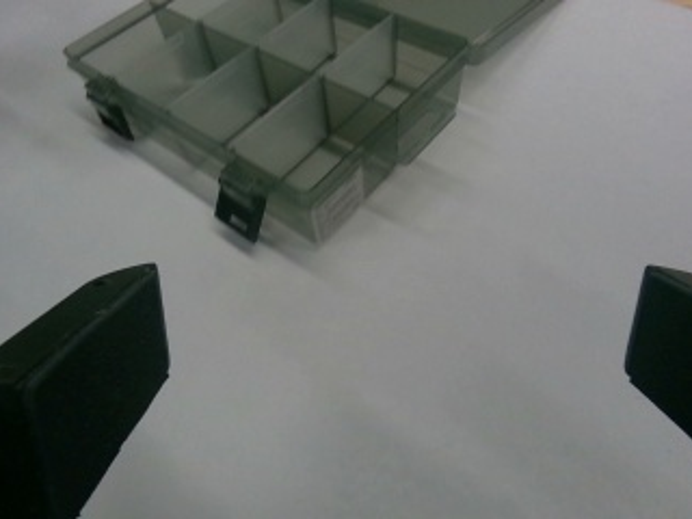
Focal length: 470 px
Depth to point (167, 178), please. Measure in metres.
Somewhere near 0.266 m.
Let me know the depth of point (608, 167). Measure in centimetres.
Looks like 24.0 cm.
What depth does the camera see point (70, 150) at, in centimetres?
Roughly 28.6 cm.
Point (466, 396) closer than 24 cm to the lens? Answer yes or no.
Yes
